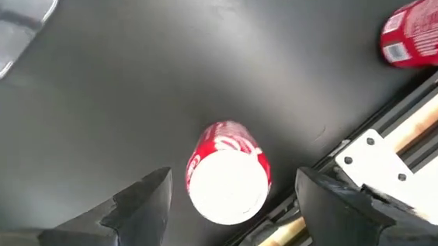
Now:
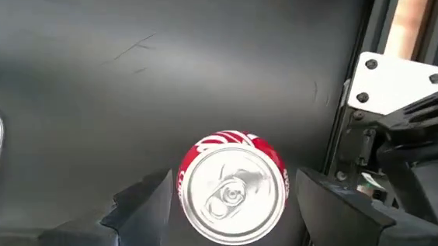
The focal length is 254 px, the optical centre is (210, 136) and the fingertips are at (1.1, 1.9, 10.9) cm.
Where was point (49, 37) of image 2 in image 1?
out of view
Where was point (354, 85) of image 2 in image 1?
[348, 148]
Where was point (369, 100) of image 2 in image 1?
[350, 165]
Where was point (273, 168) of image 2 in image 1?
[264, 179]
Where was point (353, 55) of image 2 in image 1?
[364, 124]
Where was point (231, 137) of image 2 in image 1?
[244, 147]
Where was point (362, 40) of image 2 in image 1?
[378, 118]
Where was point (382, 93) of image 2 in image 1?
[362, 165]
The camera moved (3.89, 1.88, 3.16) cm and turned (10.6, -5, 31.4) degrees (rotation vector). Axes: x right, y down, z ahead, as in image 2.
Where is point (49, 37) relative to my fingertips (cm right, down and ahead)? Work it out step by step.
In image 1: out of view, so can't triangulate
Depth by eye ≈ 26.3 cm
Right of the camera ≈ -17.0 cm
Down from the camera ≈ -10.4 cm
From the fingertips = (right, down, depth) − fingertips = (-17.0, -10.4, 26.3) − (1.1, 1.9, 10.9) = (-18.1, -12.3, 15.4) cm
Between the fingers? no
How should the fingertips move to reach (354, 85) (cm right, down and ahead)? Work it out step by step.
In image 1: (348, 148)
Lens distortion: small
Without the rotation = (348, 148) rotated by (-10.6, 5, -31.4) degrees = (375, 111)
Shift in y = 111 − 85 = 26 px
Pixels from centre = 111 − 136 = -25 px
Depth = (focal length × move down − pixels from centre × move ahead) ÷ shift = (254 × 1.88 − (-25) × 3.16) ÷ 26 = (477.52 − (-79)) ÷ 26 = 556.52 ÷ 26 = 21.4 cm
Right of the camera = (x − centre x) × depth ÷ focal length = (354 − 210) × 21.4 ÷ 254 = 12.1 cm
Down from the camera = (y − centre y) × depth ÷ focal length = (85 − 136) × 21.4 ÷ 254 = -4.3 cm
From the fingertips = (right, down, depth) − fingertips = (12.1, -4.3, 21.4) − (1.1, 1.9, 10.9) = (11.0, -6.2, 10.5) cm
Between the fingers? no
